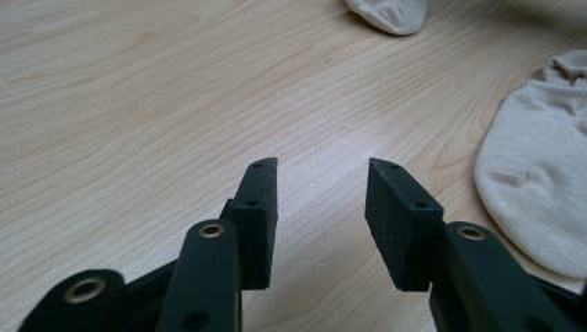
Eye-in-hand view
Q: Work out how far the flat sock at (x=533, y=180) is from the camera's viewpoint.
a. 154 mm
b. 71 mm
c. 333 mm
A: a. 154 mm
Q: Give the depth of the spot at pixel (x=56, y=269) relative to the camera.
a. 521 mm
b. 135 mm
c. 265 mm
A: b. 135 mm
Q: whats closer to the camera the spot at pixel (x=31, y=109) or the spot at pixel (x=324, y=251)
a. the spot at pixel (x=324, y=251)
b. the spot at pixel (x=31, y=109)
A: a. the spot at pixel (x=324, y=251)
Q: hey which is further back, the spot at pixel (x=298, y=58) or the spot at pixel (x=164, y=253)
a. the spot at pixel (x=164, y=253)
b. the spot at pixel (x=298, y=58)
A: b. the spot at pixel (x=298, y=58)
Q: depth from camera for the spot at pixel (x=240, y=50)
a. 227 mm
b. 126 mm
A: a. 227 mm
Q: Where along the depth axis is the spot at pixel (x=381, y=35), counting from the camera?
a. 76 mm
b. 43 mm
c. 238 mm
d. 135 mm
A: c. 238 mm
